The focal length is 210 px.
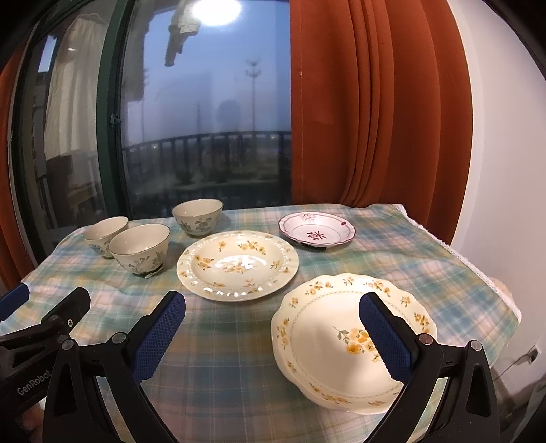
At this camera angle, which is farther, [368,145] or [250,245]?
[368,145]

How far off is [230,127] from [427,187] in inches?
28.47

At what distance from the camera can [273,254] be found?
1.254 feet

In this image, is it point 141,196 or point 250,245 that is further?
point 141,196

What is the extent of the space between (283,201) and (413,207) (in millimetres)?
499

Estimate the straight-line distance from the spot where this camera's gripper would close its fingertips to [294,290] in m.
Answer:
0.15

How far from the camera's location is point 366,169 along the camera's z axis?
22.04 inches

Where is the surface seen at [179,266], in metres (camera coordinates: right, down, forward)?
(-0.150, 0.054, 0.319)

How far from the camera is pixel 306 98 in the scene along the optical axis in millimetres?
516

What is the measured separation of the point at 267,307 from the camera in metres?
0.29

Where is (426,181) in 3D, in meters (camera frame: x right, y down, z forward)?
(0.527, -0.179, 0.556)

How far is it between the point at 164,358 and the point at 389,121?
2.404ft

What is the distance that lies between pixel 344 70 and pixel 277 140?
36.1 centimetres

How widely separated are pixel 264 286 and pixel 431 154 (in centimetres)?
67.4

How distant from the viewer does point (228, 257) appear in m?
0.40

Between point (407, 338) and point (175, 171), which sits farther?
point (175, 171)

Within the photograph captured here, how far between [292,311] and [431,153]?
0.67m

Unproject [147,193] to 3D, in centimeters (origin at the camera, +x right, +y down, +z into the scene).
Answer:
(-49.2, -16.1, 72.6)

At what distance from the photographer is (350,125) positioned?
0.50 meters

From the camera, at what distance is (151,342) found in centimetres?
6.5

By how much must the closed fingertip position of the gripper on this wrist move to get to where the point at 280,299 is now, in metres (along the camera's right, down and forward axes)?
(0.013, 0.062, 0.176)

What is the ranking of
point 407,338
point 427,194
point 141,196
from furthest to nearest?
point 141,196, point 427,194, point 407,338

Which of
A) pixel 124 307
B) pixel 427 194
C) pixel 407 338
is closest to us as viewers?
pixel 407 338

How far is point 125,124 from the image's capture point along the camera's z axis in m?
0.58

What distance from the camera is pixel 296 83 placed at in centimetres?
50.1

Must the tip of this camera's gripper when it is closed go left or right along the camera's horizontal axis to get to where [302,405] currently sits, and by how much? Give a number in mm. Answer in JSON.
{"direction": "right", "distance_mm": 30}

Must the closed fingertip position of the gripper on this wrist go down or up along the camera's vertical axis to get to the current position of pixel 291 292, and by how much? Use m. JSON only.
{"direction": "down", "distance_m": 0.041}
